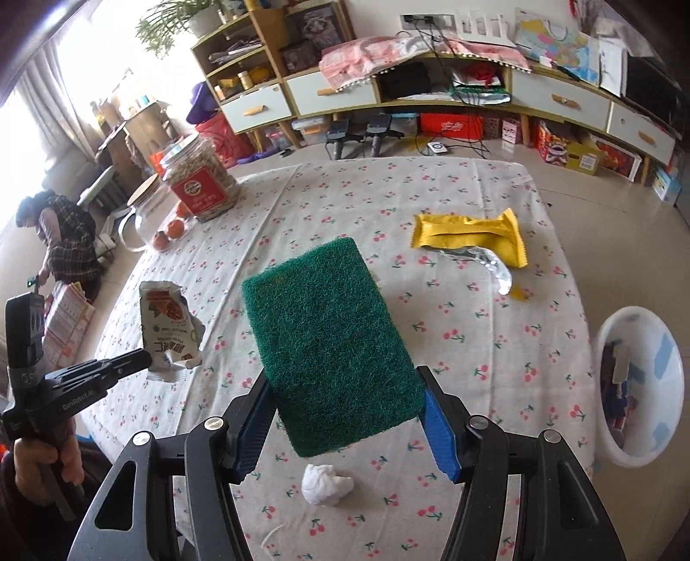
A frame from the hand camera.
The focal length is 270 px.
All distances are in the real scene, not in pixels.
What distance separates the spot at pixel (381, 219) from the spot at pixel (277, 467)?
It comes to 29cm.
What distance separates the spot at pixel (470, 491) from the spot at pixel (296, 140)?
It comes to 144cm.
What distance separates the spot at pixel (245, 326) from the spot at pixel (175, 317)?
It comes to 9cm.
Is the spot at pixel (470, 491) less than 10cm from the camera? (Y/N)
Y
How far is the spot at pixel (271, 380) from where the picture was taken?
It's roughly 10cm from the lens.
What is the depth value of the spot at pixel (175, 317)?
Estimated at 21cm.
